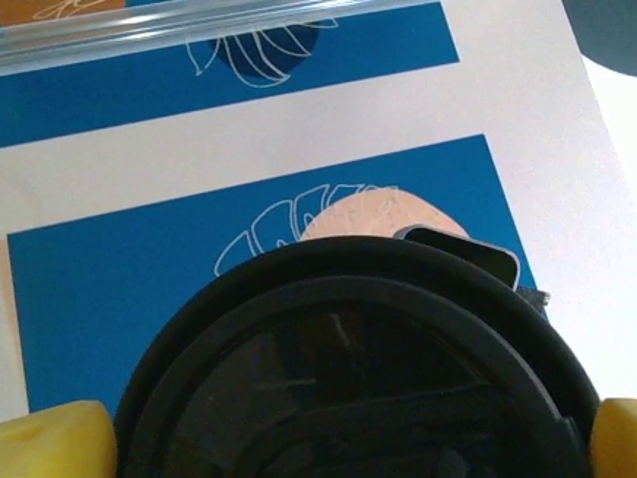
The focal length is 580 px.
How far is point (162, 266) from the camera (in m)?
0.688
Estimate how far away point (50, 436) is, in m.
0.079
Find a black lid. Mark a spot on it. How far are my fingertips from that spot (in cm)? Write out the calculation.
Where the fingertips would meet: at (352, 429), depth: about 9.4 cm
Black lid: at (357, 402), depth: about 8.6 cm
Forward = object depth - fingertip depth = 8.6 - 9.4 = -0.8 cm
Right of the fingertips: about 0.1 cm
Down from the fingertips: about -0.7 cm
Total distance = sqrt(forward^2 + right^2 + down^2) = sqrt((-0.8)^2 + 0.1^2 + (-0.7)^2) = 1.1 cm
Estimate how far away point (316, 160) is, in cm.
75.0
